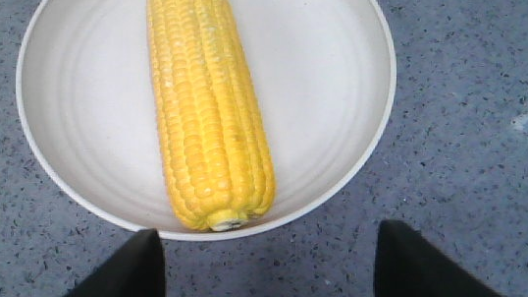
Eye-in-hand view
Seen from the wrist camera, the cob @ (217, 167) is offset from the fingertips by 20 millimetres to the left.
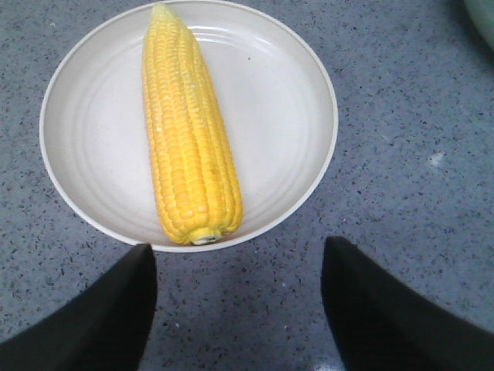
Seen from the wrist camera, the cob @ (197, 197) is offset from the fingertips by 20 millimetres to the left.
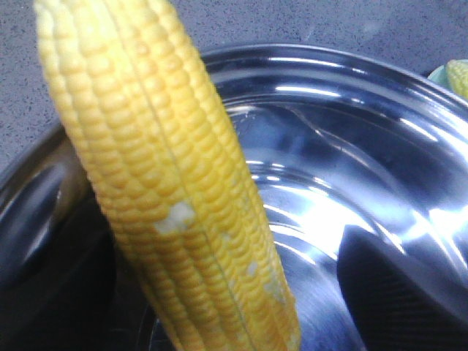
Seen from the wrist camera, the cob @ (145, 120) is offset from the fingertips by 20 millimetres to the left.
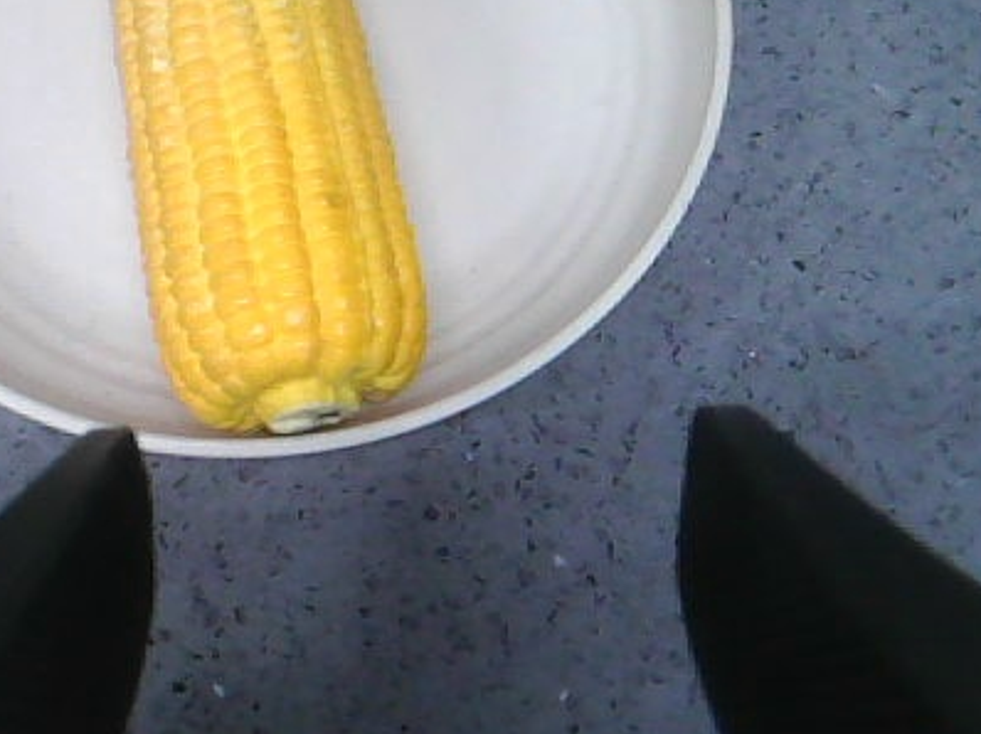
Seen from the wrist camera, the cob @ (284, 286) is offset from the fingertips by 20 millimetres to the left.
